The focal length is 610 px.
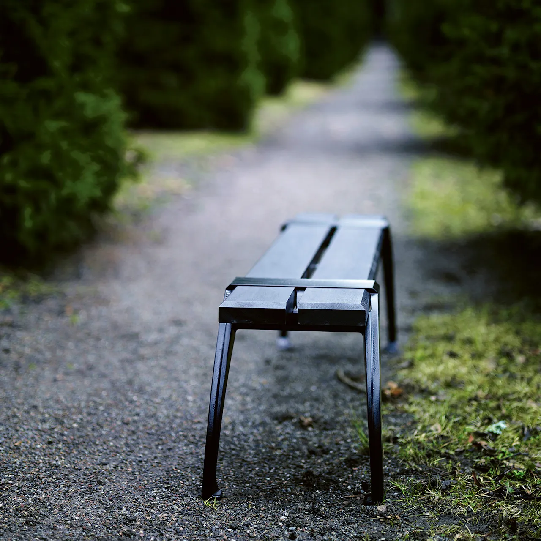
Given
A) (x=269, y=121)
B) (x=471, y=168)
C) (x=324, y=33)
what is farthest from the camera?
(x=324, y=33)

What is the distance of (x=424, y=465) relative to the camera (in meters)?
2.47

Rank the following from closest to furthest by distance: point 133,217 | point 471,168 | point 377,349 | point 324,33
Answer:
point 377,349
point 133,217
point 471,168
point 324,33

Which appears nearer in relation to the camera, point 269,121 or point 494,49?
point 494,49

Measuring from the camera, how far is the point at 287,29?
55.4ft

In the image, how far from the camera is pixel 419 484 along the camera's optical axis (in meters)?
2.33

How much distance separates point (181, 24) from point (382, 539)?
10189 millimetres

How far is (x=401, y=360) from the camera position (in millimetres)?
3420

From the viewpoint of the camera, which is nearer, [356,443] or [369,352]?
[369,352]

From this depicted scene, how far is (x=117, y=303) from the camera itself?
14.0 feet

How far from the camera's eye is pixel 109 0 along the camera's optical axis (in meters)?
5.10

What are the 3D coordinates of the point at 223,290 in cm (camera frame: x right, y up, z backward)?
(-35, -14, -452)

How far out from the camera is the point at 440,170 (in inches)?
336

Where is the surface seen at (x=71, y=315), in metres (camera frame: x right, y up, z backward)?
(-1.31, -0.29, -4.04)

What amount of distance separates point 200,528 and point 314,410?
97 centimetres

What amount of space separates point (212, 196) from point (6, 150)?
3098 mm

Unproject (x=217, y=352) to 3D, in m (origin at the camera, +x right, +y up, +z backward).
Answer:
(-0.20, -0.30, -2.26)

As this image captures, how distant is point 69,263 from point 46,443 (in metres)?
2.54

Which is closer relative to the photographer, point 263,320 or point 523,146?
point 263,320

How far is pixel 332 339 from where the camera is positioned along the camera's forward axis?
380 cm

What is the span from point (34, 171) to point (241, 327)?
286cm

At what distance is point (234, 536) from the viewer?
2078 mm

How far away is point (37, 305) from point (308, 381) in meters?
2.00
